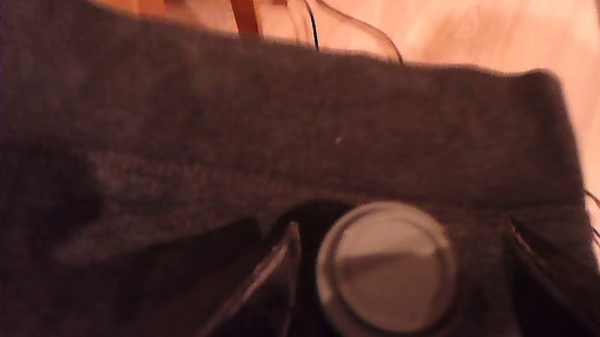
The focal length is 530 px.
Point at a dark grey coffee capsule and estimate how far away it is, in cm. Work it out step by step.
Location: (387, 279)
Edges: (315, 280), (460, 280)
Span in pixels = 460 - 315 = 145 px
Real span ≈ 3.4 cm
Distance = focal length × real span / span in pixels = 530 × 3.4 / 145 = 12.4 cm
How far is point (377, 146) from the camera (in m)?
0.180
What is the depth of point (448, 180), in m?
0.176
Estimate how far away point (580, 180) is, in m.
0.177
